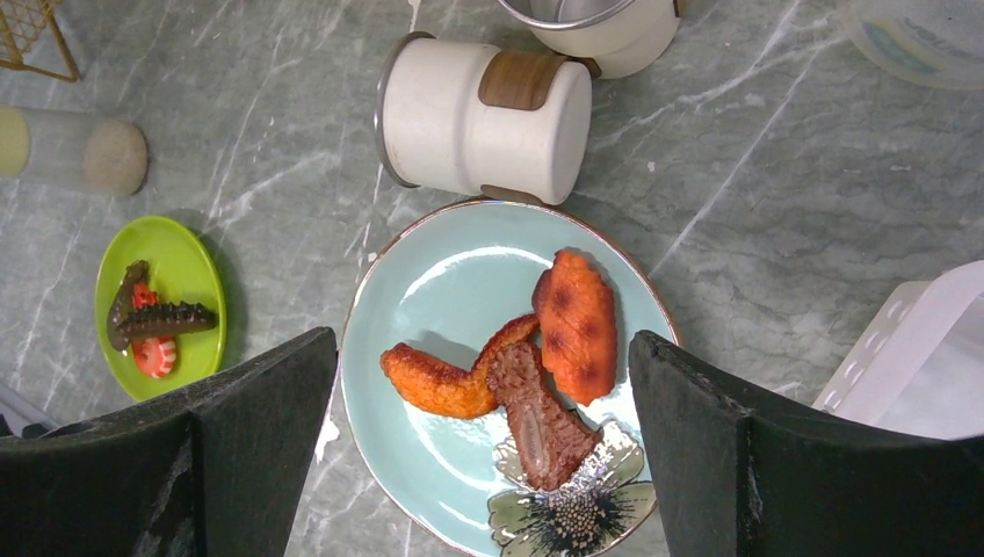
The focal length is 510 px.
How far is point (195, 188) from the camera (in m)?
0.388
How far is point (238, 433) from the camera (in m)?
0.096
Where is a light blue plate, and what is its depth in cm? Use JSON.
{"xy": [449, 281], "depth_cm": 29.1}
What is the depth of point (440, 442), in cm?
30.0
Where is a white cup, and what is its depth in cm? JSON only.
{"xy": [462, 144], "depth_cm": 22.3}
